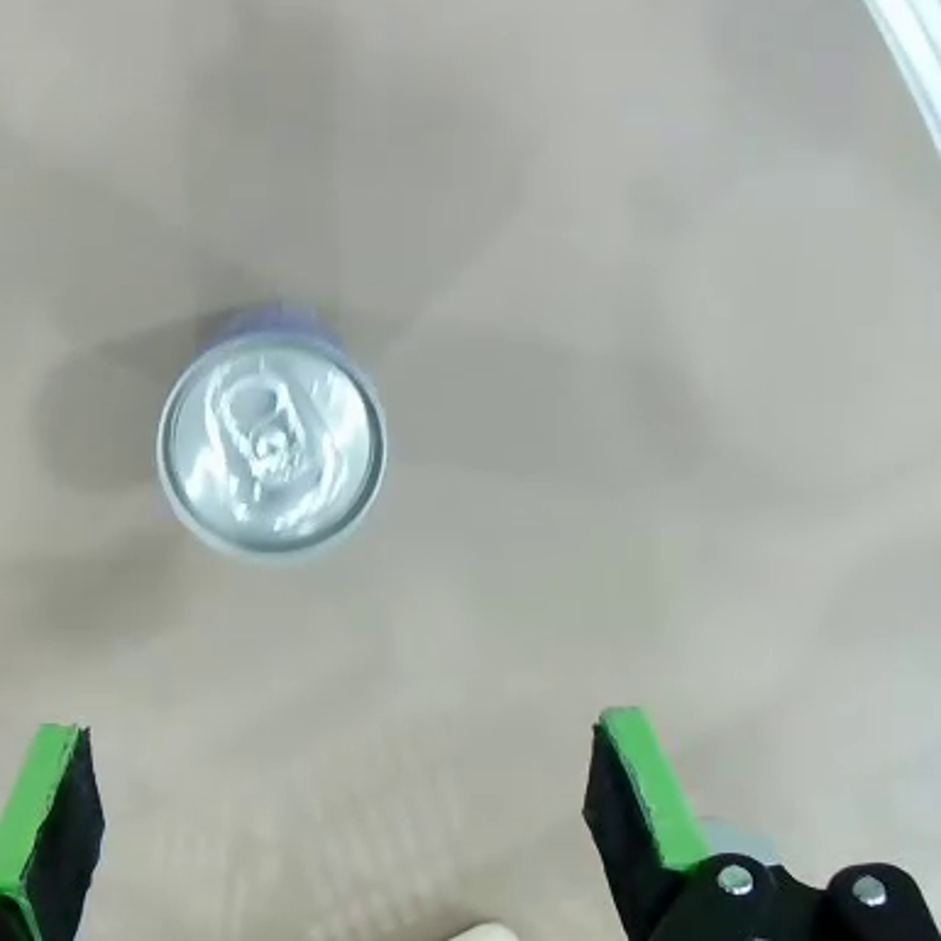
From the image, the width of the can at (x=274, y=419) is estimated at 5.2 cm.
